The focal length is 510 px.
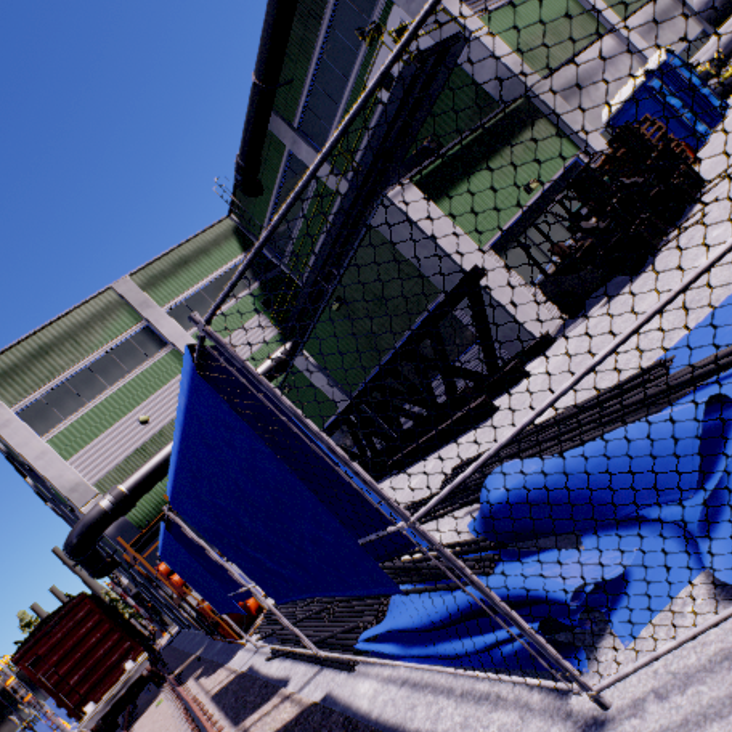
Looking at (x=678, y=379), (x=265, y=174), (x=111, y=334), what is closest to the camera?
(x=678, y=379)

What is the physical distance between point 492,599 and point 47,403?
24.7 metres

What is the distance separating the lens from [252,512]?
4.16 metres

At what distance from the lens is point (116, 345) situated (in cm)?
2484

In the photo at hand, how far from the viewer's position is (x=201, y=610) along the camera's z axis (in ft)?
47.9

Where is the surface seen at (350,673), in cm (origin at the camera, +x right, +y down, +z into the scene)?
(-19, 384, 617)

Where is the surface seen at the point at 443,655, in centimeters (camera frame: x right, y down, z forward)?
(69, 259, 442)

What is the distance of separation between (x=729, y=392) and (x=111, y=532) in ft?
74.6

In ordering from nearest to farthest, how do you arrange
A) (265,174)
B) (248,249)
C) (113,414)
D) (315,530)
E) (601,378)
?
1. (315,530)
2. (601,378)
3. (113,414)
4. (265,174)
5. (248,249)

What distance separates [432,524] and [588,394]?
125 inches

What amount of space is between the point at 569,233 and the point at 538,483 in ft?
39.4

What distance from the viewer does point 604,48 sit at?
799 inches

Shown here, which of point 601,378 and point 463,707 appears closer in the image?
point 463,707

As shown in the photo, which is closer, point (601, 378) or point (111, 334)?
point (601, 378)

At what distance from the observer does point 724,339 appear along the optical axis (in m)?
4.99

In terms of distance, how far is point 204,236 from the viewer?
29.2 metres

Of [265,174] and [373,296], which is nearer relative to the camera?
[373,296]

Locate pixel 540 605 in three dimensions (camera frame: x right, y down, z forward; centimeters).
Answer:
(135, 187, 387)

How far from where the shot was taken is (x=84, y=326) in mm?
24615

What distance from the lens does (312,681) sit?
278 inches

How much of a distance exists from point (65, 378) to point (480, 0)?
73.1 feet

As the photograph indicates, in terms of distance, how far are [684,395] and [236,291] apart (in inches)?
1039

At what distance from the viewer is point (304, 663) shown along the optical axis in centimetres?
798
